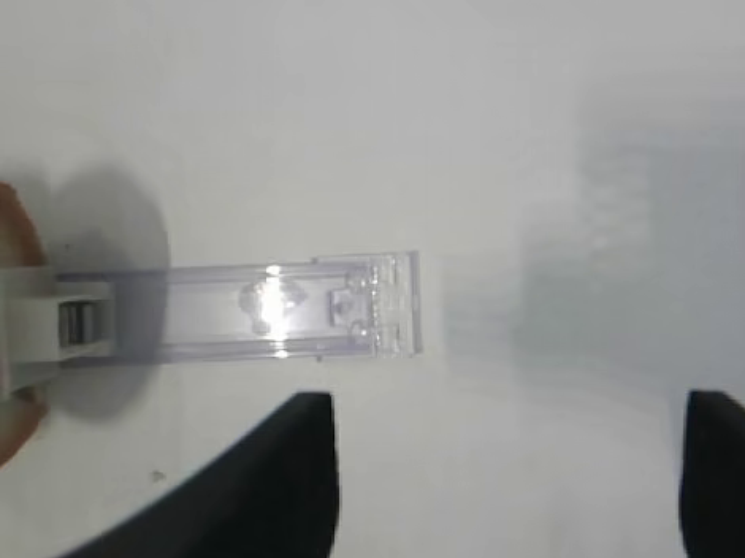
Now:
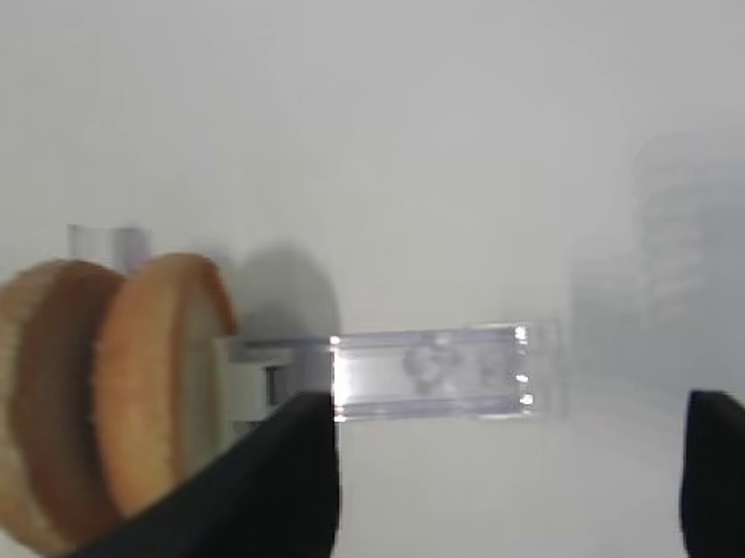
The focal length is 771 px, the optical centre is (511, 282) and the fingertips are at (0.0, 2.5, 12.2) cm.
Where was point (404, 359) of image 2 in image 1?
[240, 295]
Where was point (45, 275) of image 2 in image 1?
out of view
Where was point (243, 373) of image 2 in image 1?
[33, 308]
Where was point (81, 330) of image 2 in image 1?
out of view
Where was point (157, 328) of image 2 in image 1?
out of view
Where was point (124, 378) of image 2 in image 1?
out of view
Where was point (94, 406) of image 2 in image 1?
out of view
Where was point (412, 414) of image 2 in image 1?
[248, 355]
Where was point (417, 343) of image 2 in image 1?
[256, 278]
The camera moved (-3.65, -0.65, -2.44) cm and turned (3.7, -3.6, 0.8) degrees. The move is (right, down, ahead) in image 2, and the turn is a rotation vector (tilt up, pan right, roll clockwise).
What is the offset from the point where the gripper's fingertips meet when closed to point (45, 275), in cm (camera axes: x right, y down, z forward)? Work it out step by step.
Same point in image 1: out of view, so can't triangulate
Depth ≈ 23.5 cm
Right of the camera ≈ -14.0 cm
Down from the camera ≈ -0.2 cm
From the fingertips = (right, down, depth) - fingertips = (-14.0, -0.2, 23.5) - (0.0, 2.5, 12.2) = (-14.0, -2.7, 11.3) cm
Would closing now pinch that exact spot? no
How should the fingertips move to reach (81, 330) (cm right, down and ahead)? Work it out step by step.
Same point in image 1: out of view, so can't triangulate
Depth ≈ 24.0 cm
Right of the camera ≈ -13.2 cm
Down from the camera ≈ 1.5 cm
From the fingertips = (right, down, depth) - fingertips = (-13.2, 1.5, 24.0) - (0.0, 2.5, 12.2) = (-13.2, -1.0, 11.8) cm
Would closing now pinch that exact spot? no
